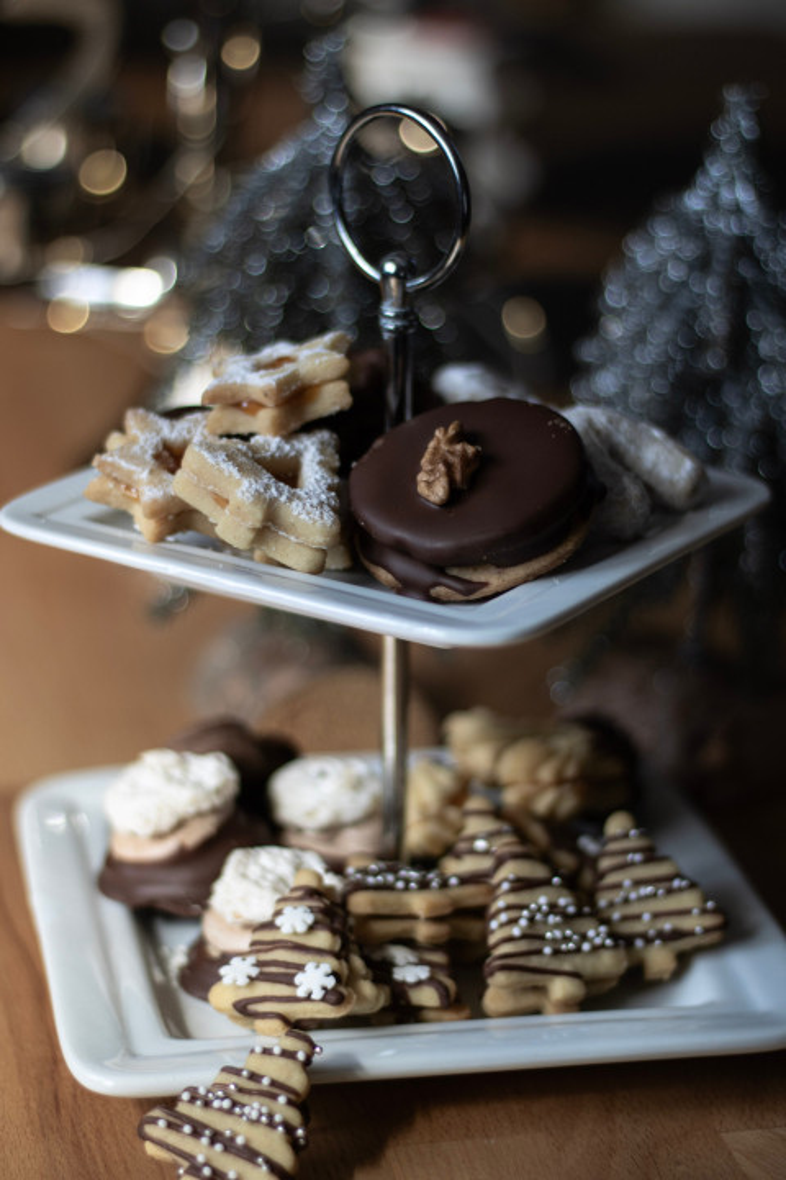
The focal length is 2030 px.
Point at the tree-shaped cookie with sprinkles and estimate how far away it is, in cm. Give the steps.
Location: (542, 939)
Edges: (510, 839), (567, 1010)
Apparent size = √((567 − 510)² + (1010 − 839)²) = 180 px
Real size ≈ 4.8 cm
Distance = focal length × real size ÷ apparent size = 2030 × 4.8 ÷ 180 = 54.1 cm
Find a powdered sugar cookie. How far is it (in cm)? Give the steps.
Location: (280, 387)
Edges: (210, 412), (347, 363)
Apparent size = √((347 − 210)² + (412 − 363)²) = 145 px
Real size ≈ 3.7 cm
Distance = focal length × real size ÷ apparent size = 2030 × 3.7 ÷ 145 = 51.8 cm
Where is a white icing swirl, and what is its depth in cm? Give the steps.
Location: (169, 790)
Edges: (105, 810), (236, 771)
Apparent size = √((236 − 105)² + (810 − 771)²) = 137 px
Real size ≈ 3.9 cm
Distance = focal length × real size ÷ apparent size = 2030 × 3.9 ÷ 137 = 57.8 cm
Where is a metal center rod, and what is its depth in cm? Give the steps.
Location: (395, 648)
Edges: (395, 254), (395, 859)
Apparent size = 859 − 254 = 605 px
Real size ≈ 16.8 cm
Distance = focal length × real size ÷ apparent size = 2030 × 16.8 ÷ 605 = 56.4 cm
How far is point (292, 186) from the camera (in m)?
0.71
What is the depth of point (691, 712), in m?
0.72
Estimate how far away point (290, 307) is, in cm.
71.5
